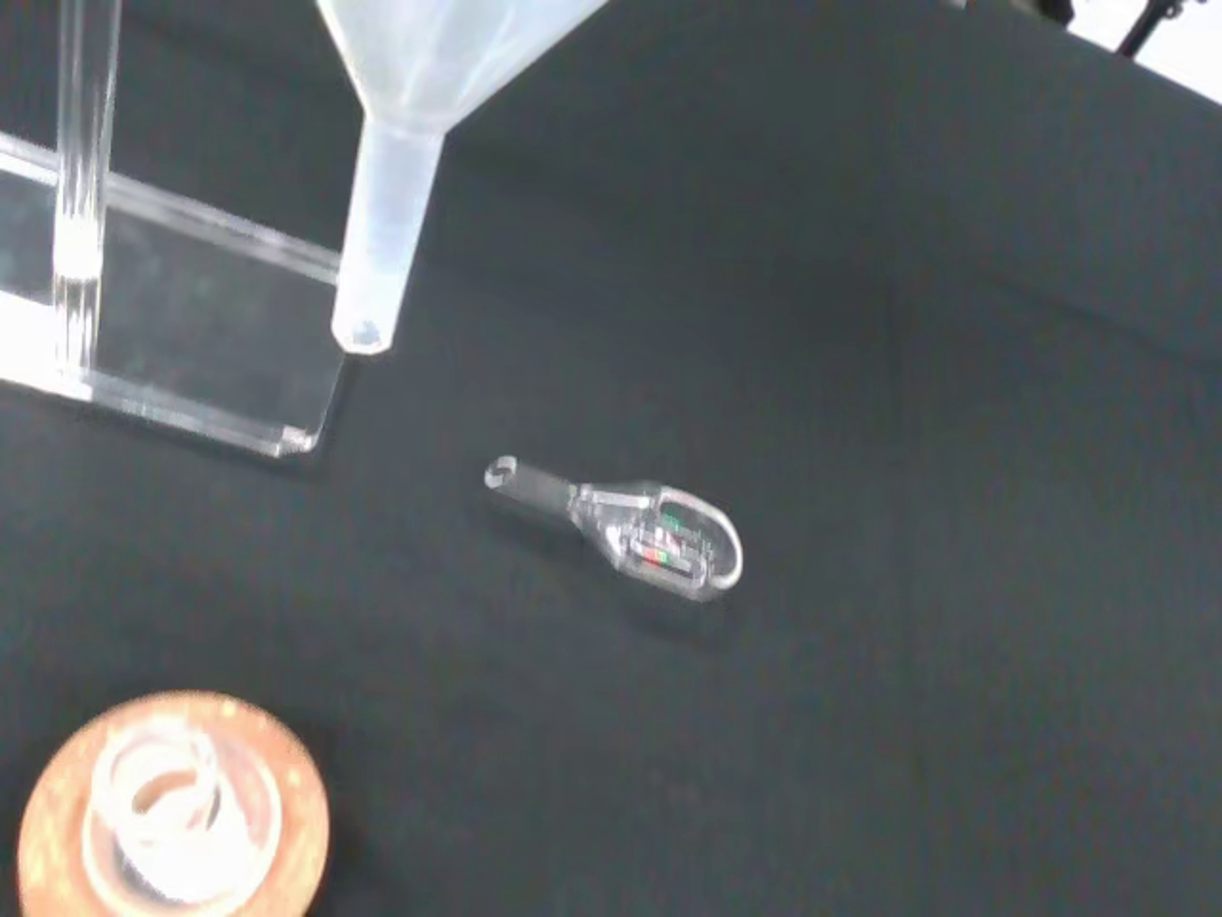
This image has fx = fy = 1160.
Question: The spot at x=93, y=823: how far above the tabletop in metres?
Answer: 0.029

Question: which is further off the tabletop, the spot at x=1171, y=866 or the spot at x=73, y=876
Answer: spot at x=73, y=876

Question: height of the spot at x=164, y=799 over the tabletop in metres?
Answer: 0.034

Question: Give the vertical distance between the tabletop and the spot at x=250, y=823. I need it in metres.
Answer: 0.029

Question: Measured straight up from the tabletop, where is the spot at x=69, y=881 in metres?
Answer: 0.023

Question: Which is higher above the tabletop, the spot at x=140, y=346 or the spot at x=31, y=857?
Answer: spot at x=31, y=857

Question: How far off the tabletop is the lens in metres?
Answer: 0.367

